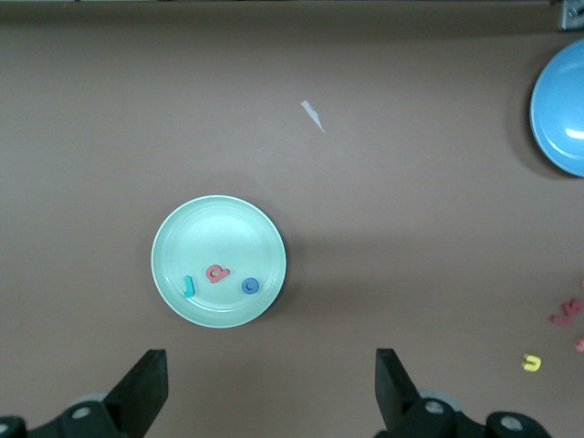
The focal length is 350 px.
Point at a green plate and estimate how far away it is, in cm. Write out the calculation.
Position in the image: (224, 232)
Edge pixels: (151, 261), (286, 261)
Apparent span = 286 - 151 = 135 px
Physical span ~ 19.8 cm
Depth = focal length * physical span / apparent span = 350 * 19.8 / 135 = 51.3 cm
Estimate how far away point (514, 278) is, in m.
0.548
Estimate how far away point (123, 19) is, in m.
0.513
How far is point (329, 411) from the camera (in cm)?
56.6
